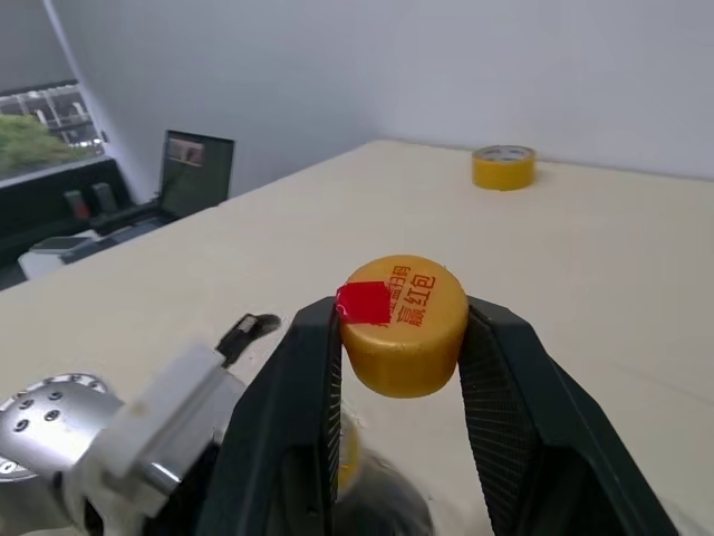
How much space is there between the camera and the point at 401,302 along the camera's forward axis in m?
0.092

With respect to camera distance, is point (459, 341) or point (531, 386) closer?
point (531, 386)

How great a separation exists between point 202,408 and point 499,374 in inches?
4.26

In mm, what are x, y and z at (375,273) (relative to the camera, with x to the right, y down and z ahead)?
(5, 1, 99)

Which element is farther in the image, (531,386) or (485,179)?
(485,179)

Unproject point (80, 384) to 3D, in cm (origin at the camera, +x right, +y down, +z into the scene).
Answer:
(-13.6, 5.8, 21.9)

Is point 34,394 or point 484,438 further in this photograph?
point 34,394

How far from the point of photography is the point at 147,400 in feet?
0.451

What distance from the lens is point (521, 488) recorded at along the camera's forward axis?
2.55 inches

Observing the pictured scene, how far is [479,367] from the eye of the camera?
84 millimetres

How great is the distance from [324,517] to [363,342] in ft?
0.105

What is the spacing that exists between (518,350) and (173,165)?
103.8 cm

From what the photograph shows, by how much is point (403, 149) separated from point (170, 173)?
53.9 centimetres

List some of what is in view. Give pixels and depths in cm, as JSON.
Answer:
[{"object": "yellow cap", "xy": [407, 307], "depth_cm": 9.1}]

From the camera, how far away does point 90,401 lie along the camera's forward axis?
0.210 m

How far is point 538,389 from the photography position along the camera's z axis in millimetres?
66

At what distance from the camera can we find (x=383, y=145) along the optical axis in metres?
0.844

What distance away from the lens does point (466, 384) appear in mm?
91
